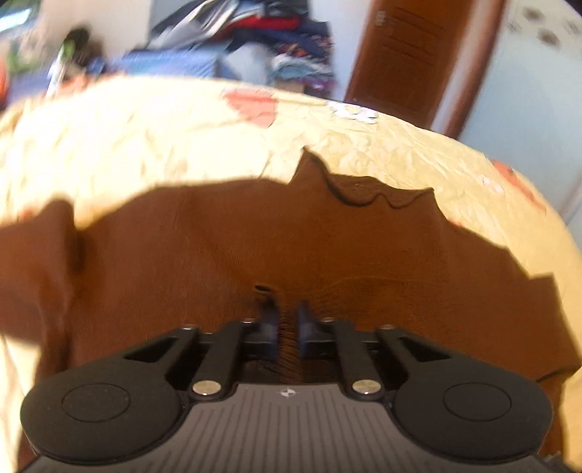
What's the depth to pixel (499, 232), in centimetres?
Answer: Close to 28.0 cm.
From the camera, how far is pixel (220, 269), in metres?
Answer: Around 0.170 m.
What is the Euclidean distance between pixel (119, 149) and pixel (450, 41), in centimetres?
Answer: I'd say 259.9 cm.
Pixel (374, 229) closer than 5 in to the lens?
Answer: no
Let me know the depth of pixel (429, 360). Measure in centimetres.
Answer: Close to 7.2 cm.
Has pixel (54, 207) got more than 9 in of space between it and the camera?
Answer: no
